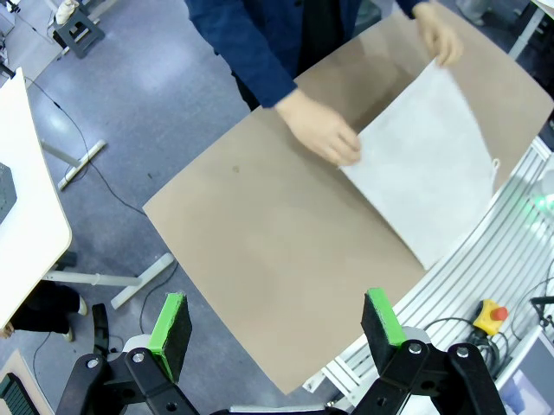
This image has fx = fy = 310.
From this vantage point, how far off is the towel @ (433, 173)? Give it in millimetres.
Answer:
Its depth is about 595 millimetres.
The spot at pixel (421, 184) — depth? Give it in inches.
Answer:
23.7 inches, roughly.
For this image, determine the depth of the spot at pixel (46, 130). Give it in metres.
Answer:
Roughly 2.129 metres from the viewpoint.
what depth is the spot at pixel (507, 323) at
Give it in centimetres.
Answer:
I'd say 70.8 centimetres.
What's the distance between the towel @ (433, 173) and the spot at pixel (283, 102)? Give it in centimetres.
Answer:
Around 34.0 centimetres.
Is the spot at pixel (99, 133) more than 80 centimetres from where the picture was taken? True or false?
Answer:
true
